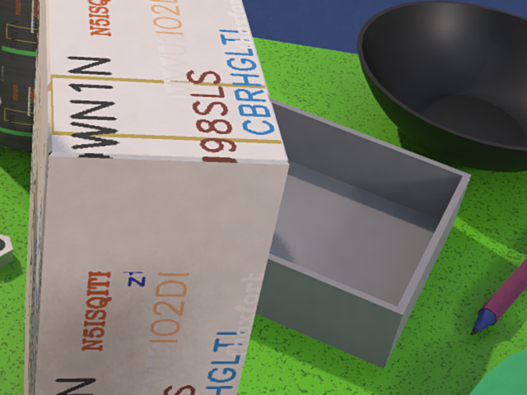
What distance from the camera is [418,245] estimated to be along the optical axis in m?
0.591

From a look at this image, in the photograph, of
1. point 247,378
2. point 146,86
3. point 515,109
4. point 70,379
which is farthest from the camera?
point 515,109

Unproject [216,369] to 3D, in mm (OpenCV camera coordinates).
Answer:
(-14, 50, 319)

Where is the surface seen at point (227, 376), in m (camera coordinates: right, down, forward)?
(-0.011, 0.053, 0.321)

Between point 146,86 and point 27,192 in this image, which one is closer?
point 146,86

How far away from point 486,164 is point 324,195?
0.096 metres

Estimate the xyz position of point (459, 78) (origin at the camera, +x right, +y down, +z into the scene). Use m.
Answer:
(0.130, -0.079, 0.728)

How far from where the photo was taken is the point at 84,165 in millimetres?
263

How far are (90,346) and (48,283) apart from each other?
27 mm

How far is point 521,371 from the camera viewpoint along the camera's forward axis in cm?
50.6

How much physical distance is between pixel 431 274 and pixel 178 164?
334 mm

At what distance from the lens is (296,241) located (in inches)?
22.71

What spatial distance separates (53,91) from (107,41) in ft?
0.099

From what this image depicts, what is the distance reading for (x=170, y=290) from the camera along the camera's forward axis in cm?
29.5

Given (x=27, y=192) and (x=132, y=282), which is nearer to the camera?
(x=132, y=282)

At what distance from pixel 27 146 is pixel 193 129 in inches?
13.14

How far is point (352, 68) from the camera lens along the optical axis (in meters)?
0.730

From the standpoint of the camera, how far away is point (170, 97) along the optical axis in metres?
0.286

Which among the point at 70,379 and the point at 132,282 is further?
the point at 70,379

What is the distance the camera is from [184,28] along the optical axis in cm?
31.5

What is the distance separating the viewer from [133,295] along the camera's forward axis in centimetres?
29.4

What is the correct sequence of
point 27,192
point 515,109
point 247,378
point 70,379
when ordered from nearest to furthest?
1. point 70,379
2. point 247,378
3. point 27,192
4. point 515,109

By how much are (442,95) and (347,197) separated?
5.50 inches
